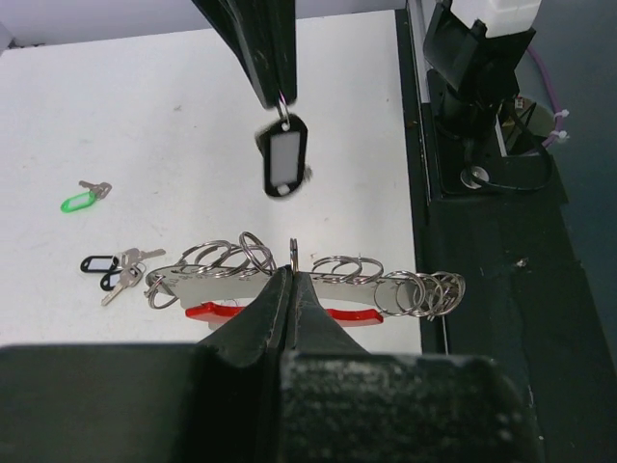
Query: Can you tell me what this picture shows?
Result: A black gripper is over a white table with tagged keys and a rack of metal rings, while another black gripper holds up a black tag.
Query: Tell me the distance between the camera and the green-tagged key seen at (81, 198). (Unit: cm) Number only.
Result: 48.7
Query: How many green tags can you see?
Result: Just one
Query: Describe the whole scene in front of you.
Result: Tagged keys lie on a white tabletop to the left, and a pale bar with metal rings and red parts sits just beyond your gripper. Another black gripper reaches in from the top holding a black tag with a grey centre. To the right, past the table's edge, there is black equipment with a white part and some cables over a dark floor.
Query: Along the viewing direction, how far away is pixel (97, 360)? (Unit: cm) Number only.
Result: 3.3
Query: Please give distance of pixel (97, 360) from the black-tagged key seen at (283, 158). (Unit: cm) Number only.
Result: 15.6
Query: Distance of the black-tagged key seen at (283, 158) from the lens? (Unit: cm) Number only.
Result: 18.1
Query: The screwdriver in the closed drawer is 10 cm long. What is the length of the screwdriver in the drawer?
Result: 10 cm
